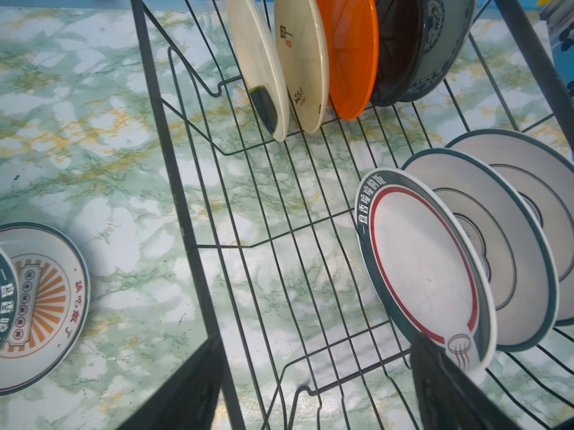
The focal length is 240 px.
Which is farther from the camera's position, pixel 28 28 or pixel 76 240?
pixel 28 28

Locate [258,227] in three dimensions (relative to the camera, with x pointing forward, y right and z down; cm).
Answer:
(32.6, -3.6, 1.5)

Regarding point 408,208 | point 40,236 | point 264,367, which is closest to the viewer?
point 408,208

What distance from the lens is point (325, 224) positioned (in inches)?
12.66

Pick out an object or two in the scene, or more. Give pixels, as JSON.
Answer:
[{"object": "cream plate", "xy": [304, 67]}]

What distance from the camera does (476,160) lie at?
0.170 m

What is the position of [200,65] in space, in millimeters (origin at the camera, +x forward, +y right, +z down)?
(372, -127, -210)

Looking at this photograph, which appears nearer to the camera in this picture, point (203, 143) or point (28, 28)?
point (203, 143)

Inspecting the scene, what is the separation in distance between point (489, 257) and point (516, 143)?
0.092 metres

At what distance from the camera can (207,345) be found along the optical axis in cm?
9.8

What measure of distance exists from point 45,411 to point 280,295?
28.2 centimetres

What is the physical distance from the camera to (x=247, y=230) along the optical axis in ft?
1.069

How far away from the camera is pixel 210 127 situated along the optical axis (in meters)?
0.354

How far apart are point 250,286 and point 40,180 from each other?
0.306 meters

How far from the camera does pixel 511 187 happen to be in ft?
0.515

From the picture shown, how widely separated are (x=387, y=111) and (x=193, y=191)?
0.978 feet

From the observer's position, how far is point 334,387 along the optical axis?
289mm

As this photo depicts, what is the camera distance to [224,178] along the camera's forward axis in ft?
1.114
